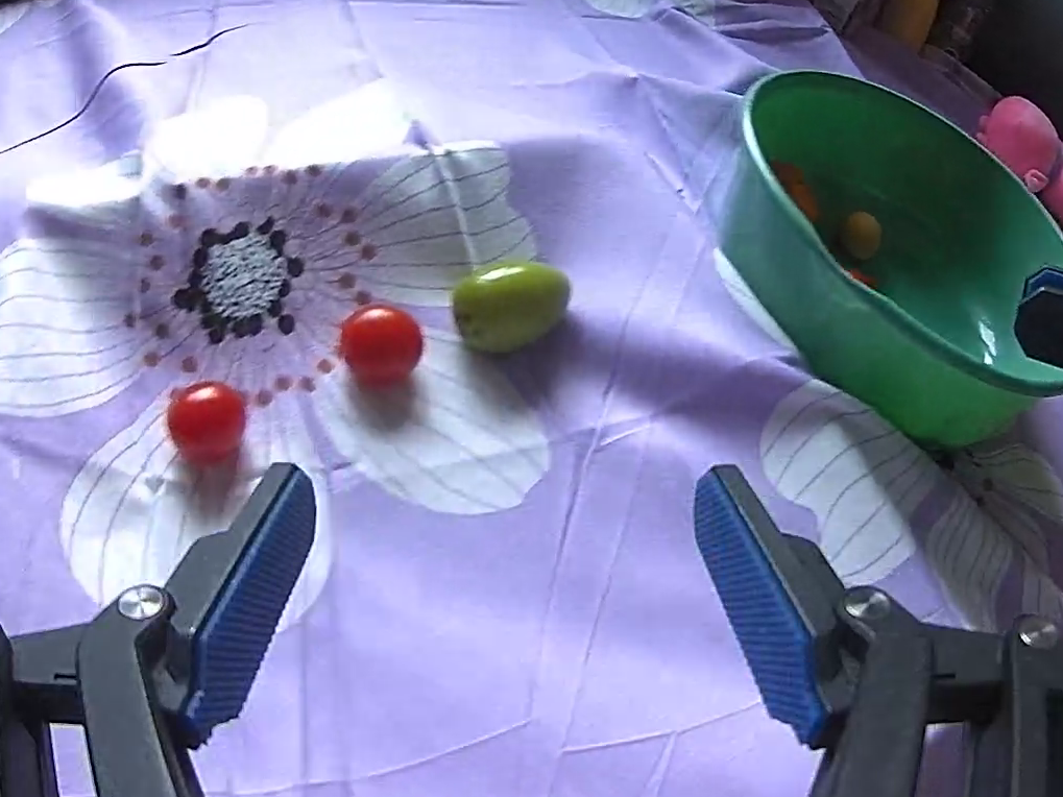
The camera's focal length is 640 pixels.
Someone named the side of the green fruit at pixel (511, 307) that the pink pig toy is on and got it wrong. Which side did they name, right or left?
(a) left
(b) right
(a) left
If the image were spun half a turn in its own plane, would the green fruit at pixel (511, 307) lie to the left or right of the pink pig toy?
(a) right
(b) left
(a) right
With a dark bar growing down from the image's top, would the pink pig toy stay uncovered longer than the green fruit at pixel (511, 307)?
(a) no
(b) yes
(a) no
Moving at the same steady speed straight from the camera, which could the gripper reach first, the pink pig toy or the green fruit at pixel (511, 307)?
(a) the pink pig toy
(b) the green fruit
(b) the green fruit
